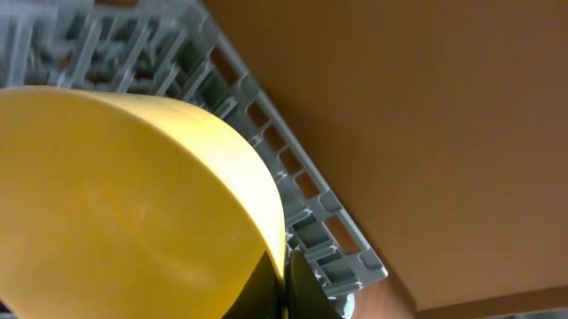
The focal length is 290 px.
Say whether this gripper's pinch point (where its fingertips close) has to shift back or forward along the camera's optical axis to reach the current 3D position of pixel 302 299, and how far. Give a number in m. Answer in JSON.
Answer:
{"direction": "back", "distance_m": 0.033}

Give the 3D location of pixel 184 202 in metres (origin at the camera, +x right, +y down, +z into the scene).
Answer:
(-0.047, 0.021, 0.139)

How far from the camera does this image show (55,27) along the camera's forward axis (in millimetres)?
266

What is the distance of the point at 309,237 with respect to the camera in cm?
40.7

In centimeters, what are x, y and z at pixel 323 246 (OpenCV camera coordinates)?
(5.8, 12.1, 39.4)

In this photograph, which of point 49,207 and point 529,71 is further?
point 529,71

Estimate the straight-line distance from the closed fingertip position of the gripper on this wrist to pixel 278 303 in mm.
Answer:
25

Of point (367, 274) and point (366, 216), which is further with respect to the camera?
point (366, 216)

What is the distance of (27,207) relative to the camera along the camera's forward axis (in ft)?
0.390

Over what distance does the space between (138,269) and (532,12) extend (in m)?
0.483

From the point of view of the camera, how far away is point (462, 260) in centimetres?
50.9

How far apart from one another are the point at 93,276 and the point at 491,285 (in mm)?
625

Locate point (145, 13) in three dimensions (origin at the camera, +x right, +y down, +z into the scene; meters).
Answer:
(-0.164, -0.176, 0.347)

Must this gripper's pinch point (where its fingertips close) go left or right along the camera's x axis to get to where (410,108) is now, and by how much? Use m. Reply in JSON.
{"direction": "right", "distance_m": 0.199}

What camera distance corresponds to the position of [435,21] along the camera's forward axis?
1.290ft

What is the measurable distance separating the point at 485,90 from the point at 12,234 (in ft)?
1.607

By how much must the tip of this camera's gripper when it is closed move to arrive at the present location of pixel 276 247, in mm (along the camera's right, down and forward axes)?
(-1, -8, -9)

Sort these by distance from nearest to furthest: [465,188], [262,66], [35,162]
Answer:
[35,162], [465,188], [262,66]

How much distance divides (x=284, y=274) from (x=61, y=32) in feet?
1.068

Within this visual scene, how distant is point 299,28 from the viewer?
461 millimetres

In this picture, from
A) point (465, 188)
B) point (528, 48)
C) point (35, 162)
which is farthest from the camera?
point (465, 188)

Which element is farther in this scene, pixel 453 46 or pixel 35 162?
pixel 453 46

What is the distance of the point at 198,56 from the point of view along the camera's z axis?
0.384m

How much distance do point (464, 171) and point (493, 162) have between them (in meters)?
0.038

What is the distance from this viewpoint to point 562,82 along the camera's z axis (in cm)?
35.2

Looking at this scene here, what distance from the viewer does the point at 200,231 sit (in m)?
0.140

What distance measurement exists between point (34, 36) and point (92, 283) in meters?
0.253
